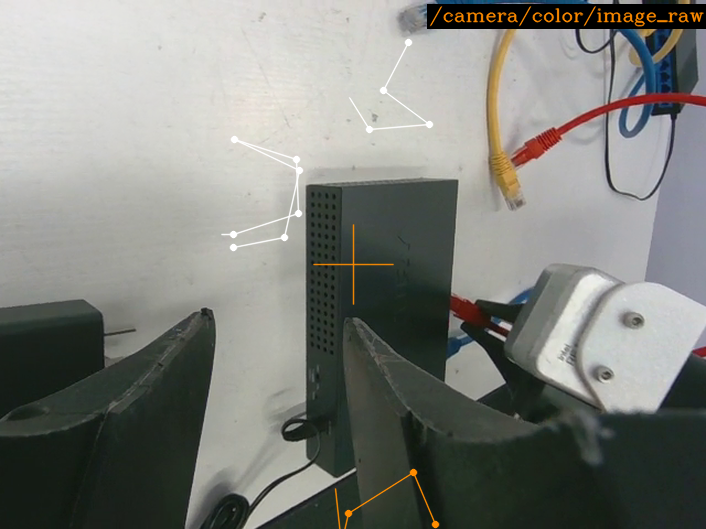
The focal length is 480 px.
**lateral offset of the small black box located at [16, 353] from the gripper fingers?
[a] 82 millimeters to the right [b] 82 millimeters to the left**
b

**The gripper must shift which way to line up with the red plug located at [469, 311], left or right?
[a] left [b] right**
b

